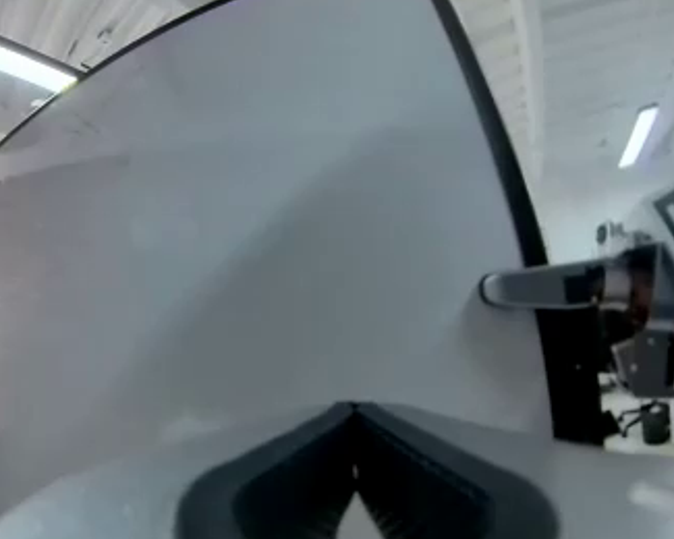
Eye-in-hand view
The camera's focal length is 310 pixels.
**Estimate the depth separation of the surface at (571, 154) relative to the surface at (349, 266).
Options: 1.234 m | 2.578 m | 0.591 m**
2.578 m

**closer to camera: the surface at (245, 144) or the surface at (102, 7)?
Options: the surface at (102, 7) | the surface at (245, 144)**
the surface at (245, 144)

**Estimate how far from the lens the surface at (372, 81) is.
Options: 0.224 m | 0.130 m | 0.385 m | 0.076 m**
0.224 m

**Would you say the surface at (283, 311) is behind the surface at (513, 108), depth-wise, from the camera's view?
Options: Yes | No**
No

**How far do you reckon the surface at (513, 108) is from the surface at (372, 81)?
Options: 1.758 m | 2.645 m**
2.645 m

